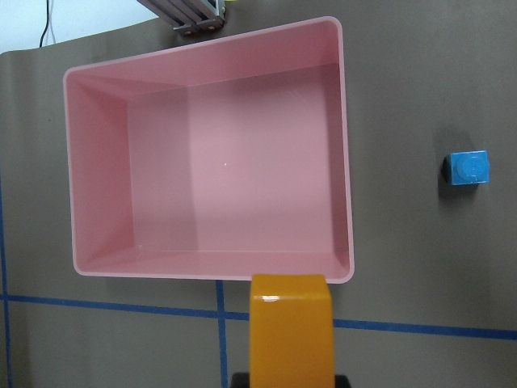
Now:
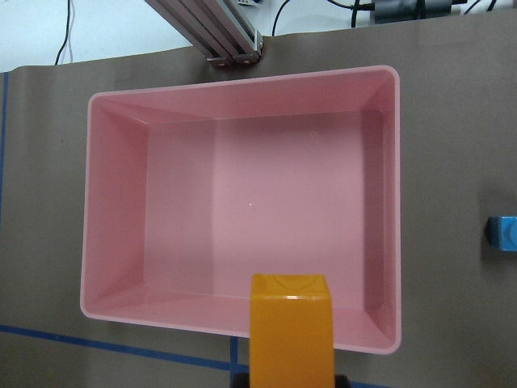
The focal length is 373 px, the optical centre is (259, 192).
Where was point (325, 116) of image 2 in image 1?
[289, 74]
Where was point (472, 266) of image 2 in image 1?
[431, 204]
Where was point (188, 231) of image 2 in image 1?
[171, 194]
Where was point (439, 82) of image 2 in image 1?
[393, 30]
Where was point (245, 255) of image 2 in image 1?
[224, 211]
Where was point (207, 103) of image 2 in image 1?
[174, 69]
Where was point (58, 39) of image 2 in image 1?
[40, 24]
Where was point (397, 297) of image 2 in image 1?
[350, 232]
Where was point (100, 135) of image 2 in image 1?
[78, 108]
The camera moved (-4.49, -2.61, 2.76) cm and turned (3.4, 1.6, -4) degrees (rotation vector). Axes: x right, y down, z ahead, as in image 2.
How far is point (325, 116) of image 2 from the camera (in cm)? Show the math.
Same point in image 1: (289, 74)
Lens distortion: small
Without the rotation = (289, 74) rotated by (-3.4, -1.6, 4) degrees = (285, 100)
Disparity in x = 285 - 325 = -40 px
Pixels from centre = 285 - 259 = 26 px
Depth = (focal length * move right - pixels from centre * move ahead) / disparity = (373 * (-4.49) - 26 * 2.76) / (-40) = (-1674.77 - 71.76) / (-40) = -1746.53 / (-40) = 43.7 cm
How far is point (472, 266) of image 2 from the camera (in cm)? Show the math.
Same point in image 1: (431, 204)
Lens distortion: small
Without the rotation = (431, 204) rotated by (-3.4, -1.6, 4) degrees = (417, 237)
Disparity in x = 417 - 472 = -55 px
Pixels from centre = 417 - 259 = 158 px
Depth = (focal length * move right - pixels from centre * move ahead) / disparity = (373 * (-4.49) - 158 * 2.76) / (-55) = (-1674.77 - 436.08) / (-55) = -2110.85 / (-55) = 38.4 cm
